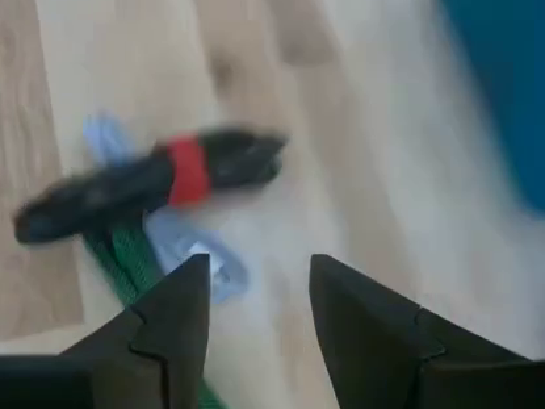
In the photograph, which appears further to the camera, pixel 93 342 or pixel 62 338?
pixel 62 338

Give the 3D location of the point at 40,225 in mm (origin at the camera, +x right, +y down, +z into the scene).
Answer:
(-104, 9, 179)

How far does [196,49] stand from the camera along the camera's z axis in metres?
0.24

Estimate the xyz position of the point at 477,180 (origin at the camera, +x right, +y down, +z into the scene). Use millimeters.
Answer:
(121, -14, 271)

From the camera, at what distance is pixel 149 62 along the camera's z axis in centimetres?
23.5

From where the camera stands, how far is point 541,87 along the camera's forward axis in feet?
0.77

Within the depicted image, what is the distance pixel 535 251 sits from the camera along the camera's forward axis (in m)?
0.27

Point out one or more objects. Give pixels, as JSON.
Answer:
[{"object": "red band", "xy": [188, 171]}]

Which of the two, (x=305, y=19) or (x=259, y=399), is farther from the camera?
(x=305, y=19)

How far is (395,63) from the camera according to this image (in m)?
0.28

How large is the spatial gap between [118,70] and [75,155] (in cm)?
5.5

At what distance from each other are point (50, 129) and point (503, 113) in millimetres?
255

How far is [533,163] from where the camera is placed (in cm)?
25.3

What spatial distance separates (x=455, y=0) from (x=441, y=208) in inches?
5.09

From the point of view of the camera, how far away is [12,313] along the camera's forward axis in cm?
18.7

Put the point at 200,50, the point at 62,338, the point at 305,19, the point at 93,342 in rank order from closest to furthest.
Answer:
the point at 93,342
the point at 62,338
the point at 200,50
the point at 305,19

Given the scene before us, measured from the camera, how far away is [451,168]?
0.27 m

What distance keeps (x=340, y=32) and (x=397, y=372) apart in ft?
0.80
